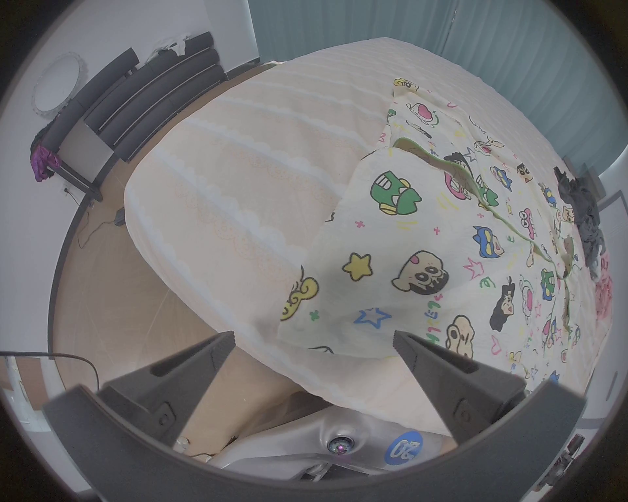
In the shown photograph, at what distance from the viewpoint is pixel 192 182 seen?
160 mm

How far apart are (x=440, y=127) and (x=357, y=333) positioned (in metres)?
0.301

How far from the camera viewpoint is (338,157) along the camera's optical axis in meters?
0.166

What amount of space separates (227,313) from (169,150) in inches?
10.06

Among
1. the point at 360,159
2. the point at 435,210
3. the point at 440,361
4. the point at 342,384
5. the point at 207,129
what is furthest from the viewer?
the point at 207,129

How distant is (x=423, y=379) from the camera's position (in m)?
0.059

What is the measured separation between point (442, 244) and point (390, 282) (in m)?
0.064

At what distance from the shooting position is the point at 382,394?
107mm

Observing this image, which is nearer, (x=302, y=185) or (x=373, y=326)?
(x=373, y=326)

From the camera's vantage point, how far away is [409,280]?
0.402ft

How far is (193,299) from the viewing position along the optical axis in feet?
0.500

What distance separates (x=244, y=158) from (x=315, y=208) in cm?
10.7

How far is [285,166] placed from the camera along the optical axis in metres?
0.163

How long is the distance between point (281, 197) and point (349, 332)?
12.7 centimetres

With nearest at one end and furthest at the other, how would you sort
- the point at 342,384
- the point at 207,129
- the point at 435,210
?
1. the point at 342,384
2. the point at 435,210
3. the point at 207,129

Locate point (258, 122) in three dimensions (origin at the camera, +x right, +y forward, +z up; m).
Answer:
(-0.076, 0.192, 0.176)

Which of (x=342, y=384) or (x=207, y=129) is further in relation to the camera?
(x=207, y=129)

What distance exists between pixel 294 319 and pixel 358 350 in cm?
5.4

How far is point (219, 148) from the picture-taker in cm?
17.7

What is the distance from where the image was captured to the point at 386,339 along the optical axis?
0.373ft

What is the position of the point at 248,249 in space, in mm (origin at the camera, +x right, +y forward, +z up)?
(-55, 136, 2)

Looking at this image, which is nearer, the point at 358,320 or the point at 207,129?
the point at 358,320

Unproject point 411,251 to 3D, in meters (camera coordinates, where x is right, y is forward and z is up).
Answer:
(0.081, 0.129, 0.000)
